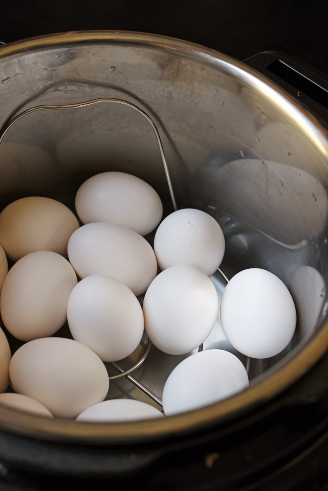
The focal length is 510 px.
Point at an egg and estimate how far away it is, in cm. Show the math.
Pixel: (59, 375)
Endpoints: (11, 360), (108, 390)
Size in pixels = sqrt((108 - 11)**2 + (390 - 360)**2) = 102 px
Physical size ~ 5.6 cm
Distance = focal length * physical size / size in pixels = 510 * 5.6 / 102 = 28.0 cm
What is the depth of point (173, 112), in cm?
35.2
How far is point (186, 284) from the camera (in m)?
0.316
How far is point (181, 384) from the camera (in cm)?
28.7
